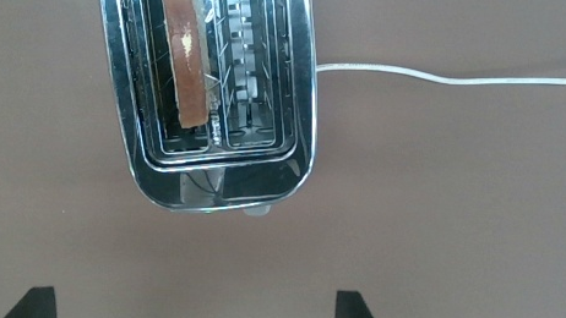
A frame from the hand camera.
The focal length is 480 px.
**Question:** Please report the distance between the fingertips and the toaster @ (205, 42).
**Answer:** Distance is 202 millimeters.

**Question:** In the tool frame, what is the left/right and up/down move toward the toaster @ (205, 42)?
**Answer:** Shift 6 millimeters left and 100 millimeters up.

